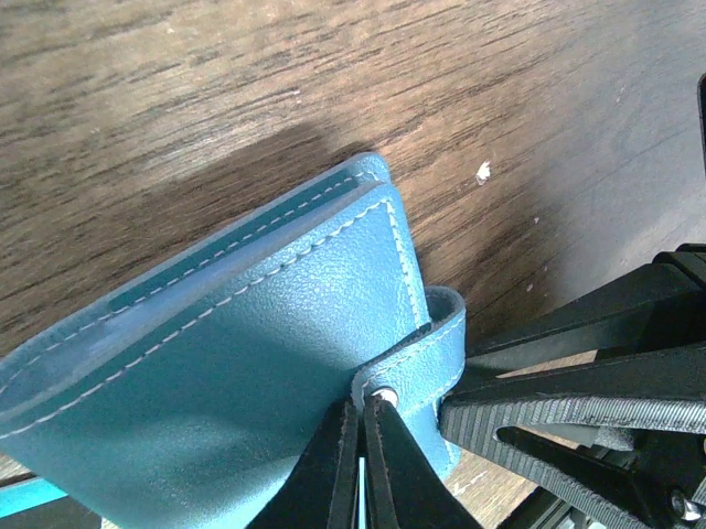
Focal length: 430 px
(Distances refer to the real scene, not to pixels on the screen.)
* **spatial distance the spot at (255,146) to the spot at (328,459):** 5 cm
* **direct distance the spot at (511,325)–the spot at (152,435):** 11 cm
* **the spot at (152,435) distance from viewpoint:** 7 cm
